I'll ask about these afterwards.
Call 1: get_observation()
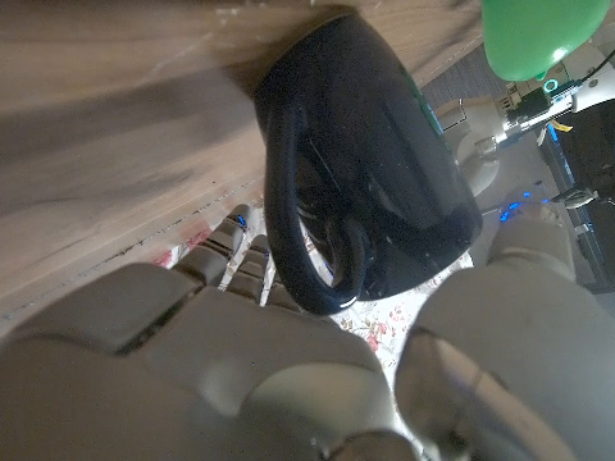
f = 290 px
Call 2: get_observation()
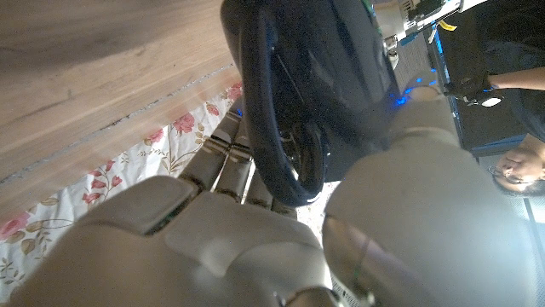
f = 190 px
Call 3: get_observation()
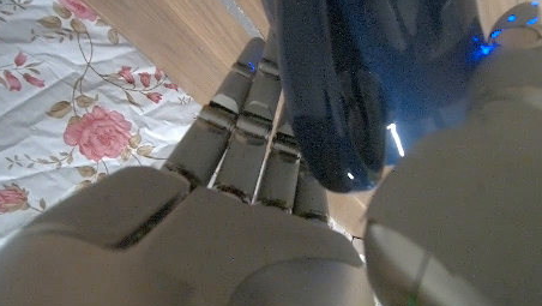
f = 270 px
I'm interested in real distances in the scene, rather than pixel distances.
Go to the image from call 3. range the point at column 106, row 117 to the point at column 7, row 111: 10.9 centimeters.
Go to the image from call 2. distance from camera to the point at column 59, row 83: 12.5 centimeters.
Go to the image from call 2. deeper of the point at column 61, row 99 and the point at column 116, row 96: The point at column 116, row 96.
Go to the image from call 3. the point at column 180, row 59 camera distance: 44.9 centimeters.
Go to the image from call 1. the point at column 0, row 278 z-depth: 15.6 centimeters.
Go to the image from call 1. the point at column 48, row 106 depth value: 7.3 centimeters.
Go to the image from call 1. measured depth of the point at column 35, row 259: 16.2 centimeters.
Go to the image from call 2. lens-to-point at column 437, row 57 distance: 124.5 centimeters.
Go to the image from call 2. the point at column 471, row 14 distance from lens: 77.9 centimeters.
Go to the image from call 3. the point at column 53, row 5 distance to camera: 43.0 centimeters.
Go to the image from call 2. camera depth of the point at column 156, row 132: 51.8 centimeters.
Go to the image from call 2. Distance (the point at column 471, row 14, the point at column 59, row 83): 125.1 centimeters.
